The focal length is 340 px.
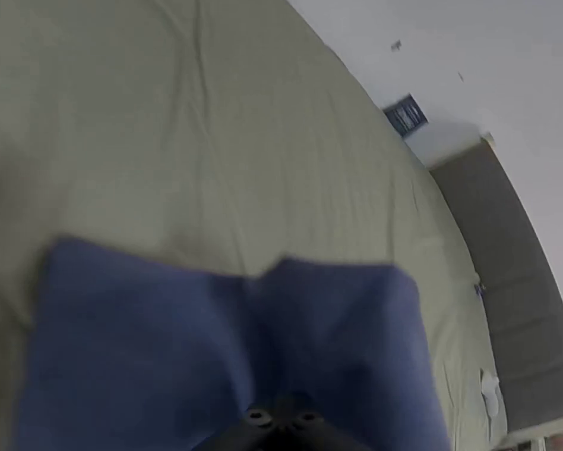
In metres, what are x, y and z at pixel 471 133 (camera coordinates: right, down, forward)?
(0.841, -0.420, 1.322)

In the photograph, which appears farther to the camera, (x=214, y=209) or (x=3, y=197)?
(x=214, y=209)

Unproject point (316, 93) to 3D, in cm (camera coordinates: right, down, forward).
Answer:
(6.1, -23.7, 57.5)

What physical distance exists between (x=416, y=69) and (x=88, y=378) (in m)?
1.32

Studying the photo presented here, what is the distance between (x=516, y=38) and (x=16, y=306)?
1.49 m

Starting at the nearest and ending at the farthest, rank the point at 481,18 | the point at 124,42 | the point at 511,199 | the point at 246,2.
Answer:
the point at 124,42 < the point at 246,2 < the point at 481,18 < the point at 511,199

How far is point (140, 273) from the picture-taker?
16.7cm

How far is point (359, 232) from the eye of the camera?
483 mm

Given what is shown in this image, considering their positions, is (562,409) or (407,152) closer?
(562,409)

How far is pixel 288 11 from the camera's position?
2.336ft

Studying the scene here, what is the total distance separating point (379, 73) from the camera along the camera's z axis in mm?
1135

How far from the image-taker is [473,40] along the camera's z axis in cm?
98.0

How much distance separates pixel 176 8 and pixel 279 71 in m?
0.20

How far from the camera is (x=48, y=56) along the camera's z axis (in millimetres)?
178

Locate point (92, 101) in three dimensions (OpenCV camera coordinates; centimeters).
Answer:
(-12.9, -8.6, 20.0)

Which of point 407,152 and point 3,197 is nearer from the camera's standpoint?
point 3,197

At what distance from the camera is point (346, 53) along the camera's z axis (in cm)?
107.5

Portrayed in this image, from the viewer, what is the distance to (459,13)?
90.9 cm

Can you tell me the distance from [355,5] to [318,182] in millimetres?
836

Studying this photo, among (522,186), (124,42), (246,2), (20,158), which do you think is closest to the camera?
(20,158)

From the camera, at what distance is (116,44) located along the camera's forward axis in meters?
0.23

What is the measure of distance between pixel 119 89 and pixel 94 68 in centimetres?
2.6

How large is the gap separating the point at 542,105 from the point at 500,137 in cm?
25.5
